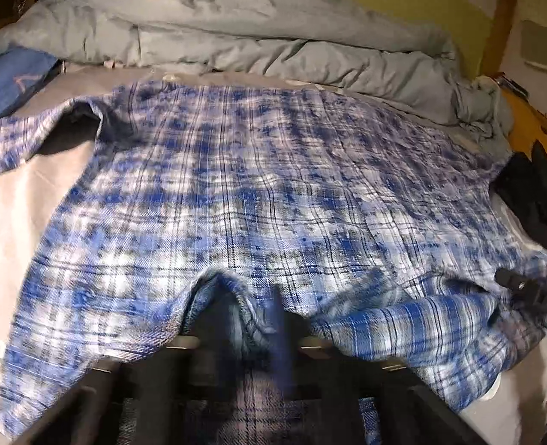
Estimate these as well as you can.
<question>Give me the range from the camera to the large blue-and-white plaid flannel shirt near [249, 174]. (Unit: inches)
Not visible? Then just say can't see it.</question>
<answer>10.8 inches.</answer>
<question>camera distance: pixel [68, 332] less than pixel [67, 183]? Yes or no?</question>
<answer>Yes.</answer>
